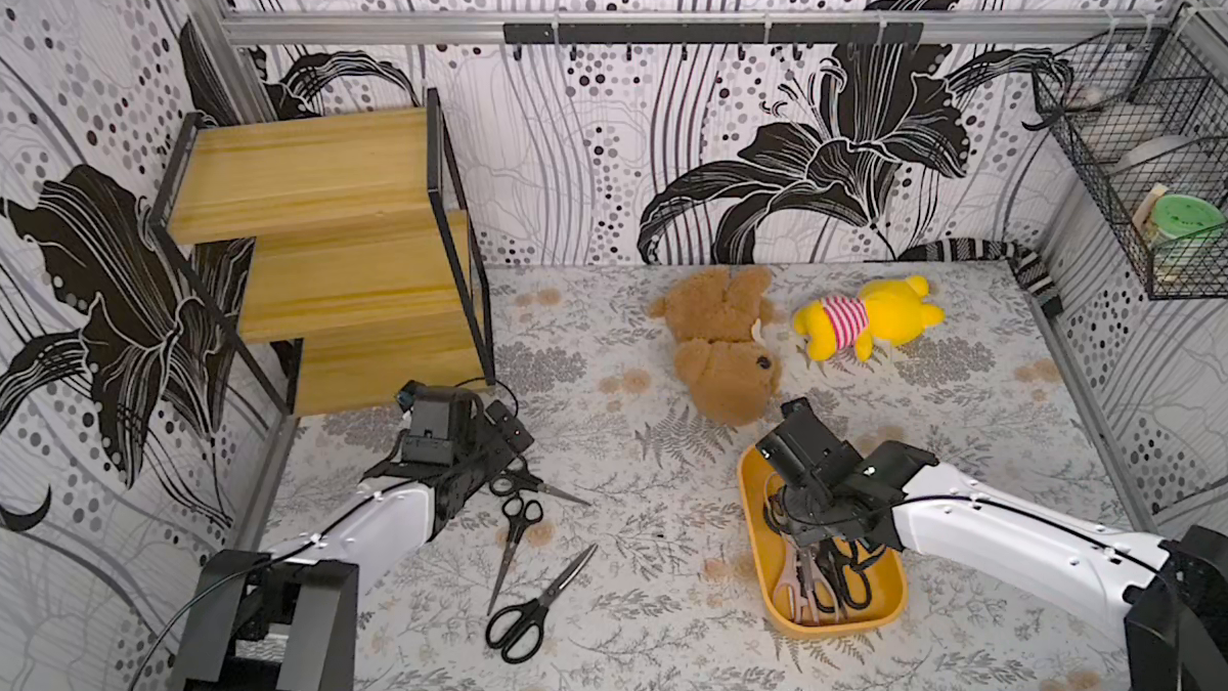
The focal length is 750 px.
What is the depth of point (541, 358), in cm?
112.6
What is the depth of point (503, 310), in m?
1.185
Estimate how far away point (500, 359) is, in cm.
111.9
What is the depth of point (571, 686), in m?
0.830
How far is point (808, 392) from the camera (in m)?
1.082
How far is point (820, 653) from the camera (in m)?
0.848
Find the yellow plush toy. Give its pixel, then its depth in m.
(825, 327), 1.073 m
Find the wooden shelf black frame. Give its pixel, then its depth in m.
(363, 287), 0.988 m
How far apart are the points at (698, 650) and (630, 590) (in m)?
0.105
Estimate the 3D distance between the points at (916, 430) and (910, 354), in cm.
13.6
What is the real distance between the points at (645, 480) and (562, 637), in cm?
22.5
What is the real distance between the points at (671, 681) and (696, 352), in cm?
40.3
